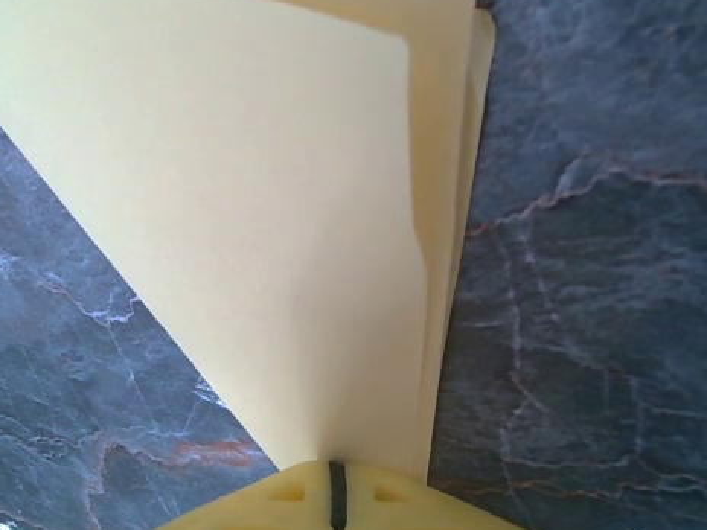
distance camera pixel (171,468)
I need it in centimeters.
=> 11.6 cm
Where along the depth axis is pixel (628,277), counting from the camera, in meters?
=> 0.060 m
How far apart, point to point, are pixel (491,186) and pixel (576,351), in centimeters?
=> 2.1 cm
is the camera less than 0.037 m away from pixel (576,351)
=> no
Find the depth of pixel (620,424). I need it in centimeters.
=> 6.7 cm
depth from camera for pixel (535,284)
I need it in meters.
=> 0.065 m
